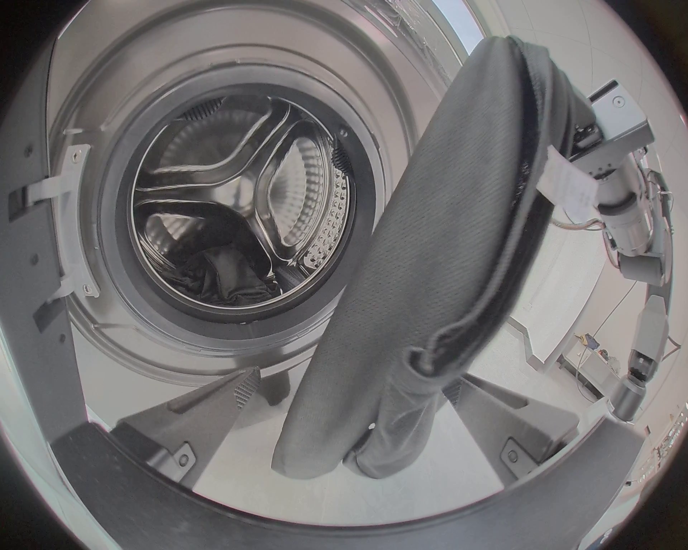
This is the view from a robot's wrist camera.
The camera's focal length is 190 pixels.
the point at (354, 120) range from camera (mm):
153
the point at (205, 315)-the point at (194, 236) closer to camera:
point at (205, 315)
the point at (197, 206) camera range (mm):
326
